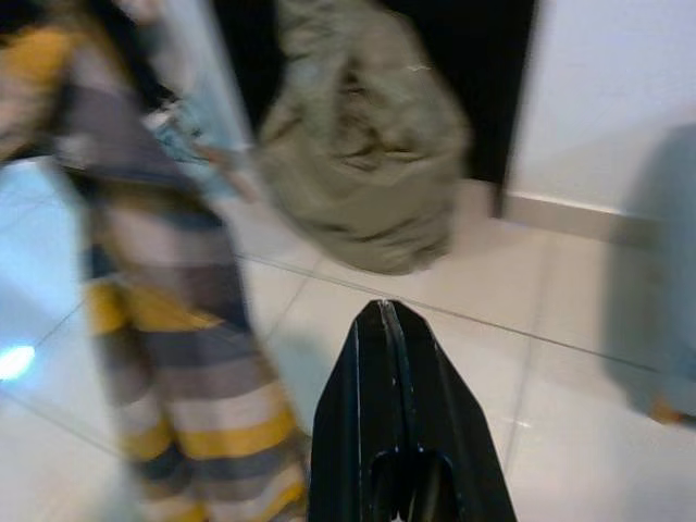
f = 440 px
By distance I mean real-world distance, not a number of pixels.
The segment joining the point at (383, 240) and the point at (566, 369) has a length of forty-seven centimetres.
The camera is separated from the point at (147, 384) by thirty-one centimetres.
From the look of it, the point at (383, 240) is one hundred two centimetres from the camera.
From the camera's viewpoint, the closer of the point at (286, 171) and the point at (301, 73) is the point at (301, 73).
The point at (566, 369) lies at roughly eighty-seven centimetres from the camera.
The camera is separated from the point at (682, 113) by eighty-four centimetres.
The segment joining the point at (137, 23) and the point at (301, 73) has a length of forty centimetres.
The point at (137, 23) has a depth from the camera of ninety-seven centimetres.
